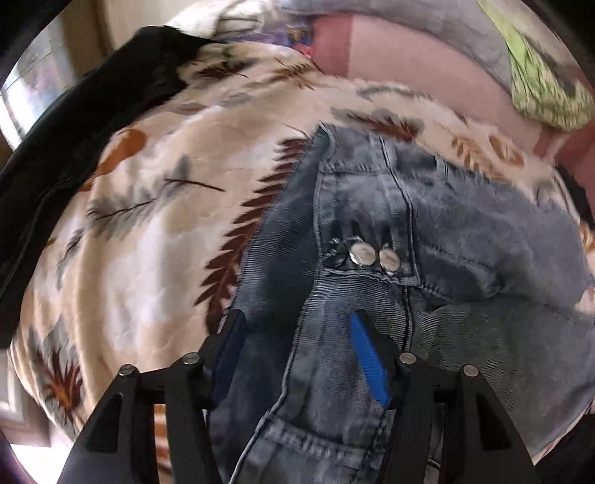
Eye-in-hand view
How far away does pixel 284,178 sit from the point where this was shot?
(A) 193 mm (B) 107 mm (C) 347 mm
A
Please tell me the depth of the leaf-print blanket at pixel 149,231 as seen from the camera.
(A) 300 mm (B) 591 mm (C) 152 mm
C
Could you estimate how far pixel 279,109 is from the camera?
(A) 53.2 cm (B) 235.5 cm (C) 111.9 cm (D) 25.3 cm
D
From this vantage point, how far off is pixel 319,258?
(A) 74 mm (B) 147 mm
B
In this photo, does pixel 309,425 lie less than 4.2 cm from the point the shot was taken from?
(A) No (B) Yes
A
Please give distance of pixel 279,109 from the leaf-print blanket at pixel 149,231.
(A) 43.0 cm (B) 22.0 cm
B
